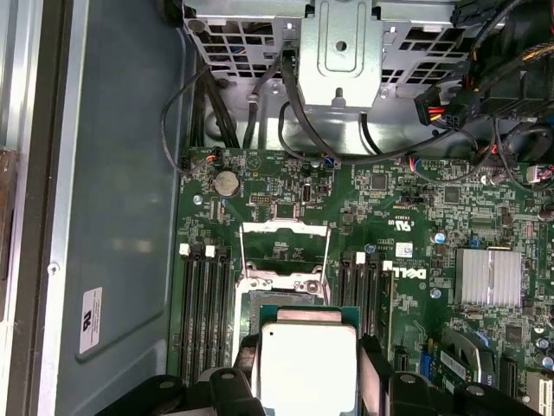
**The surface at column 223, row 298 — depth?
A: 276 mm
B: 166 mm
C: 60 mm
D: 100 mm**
A

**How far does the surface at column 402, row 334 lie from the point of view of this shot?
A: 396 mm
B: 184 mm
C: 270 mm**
C

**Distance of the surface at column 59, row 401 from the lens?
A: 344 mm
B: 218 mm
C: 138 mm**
C

